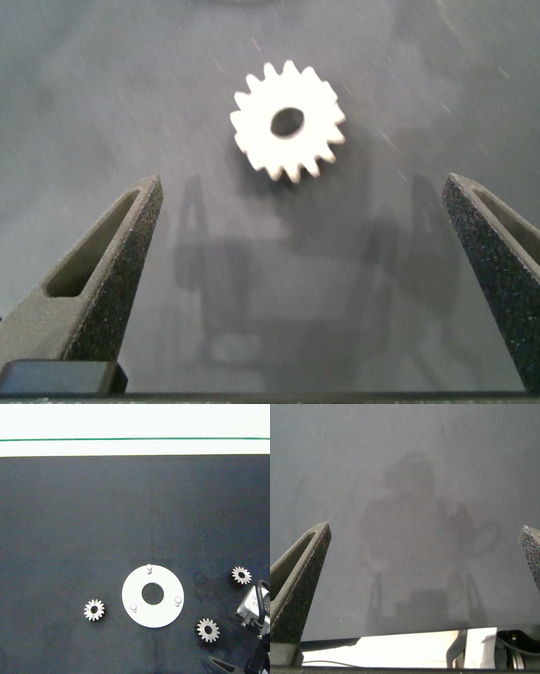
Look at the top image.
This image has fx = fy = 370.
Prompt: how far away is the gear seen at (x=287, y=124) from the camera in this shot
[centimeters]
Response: 14.5 cm

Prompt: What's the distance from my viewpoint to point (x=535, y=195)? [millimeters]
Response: 154 mm

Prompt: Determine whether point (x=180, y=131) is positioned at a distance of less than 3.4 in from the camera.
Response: No

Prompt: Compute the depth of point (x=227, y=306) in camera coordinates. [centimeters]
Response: 18.1 cm

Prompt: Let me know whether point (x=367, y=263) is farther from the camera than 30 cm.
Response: No

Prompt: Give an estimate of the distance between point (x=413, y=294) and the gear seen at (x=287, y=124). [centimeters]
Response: 9.7 cm

